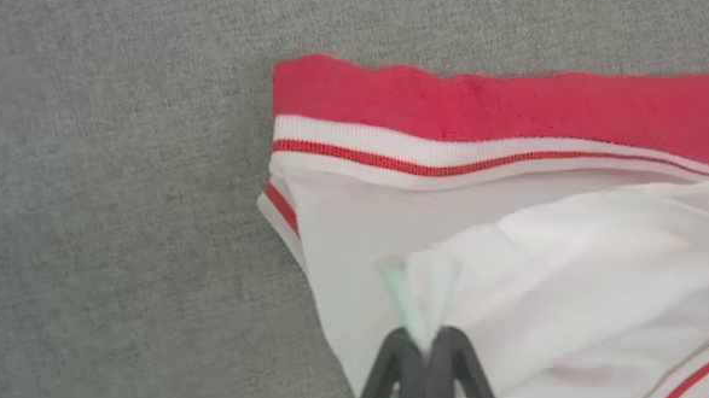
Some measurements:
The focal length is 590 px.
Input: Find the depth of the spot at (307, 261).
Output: 0.178 m
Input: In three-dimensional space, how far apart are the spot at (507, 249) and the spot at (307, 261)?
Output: 0.060 m
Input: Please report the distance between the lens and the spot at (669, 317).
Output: 0.187 m
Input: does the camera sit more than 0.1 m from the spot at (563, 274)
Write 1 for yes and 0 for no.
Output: 1
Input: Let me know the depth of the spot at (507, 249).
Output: 0.173 m
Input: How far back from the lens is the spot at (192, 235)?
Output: 0.195 m
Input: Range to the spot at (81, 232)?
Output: 0.194 m
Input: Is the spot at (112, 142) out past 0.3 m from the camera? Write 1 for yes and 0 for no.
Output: 0
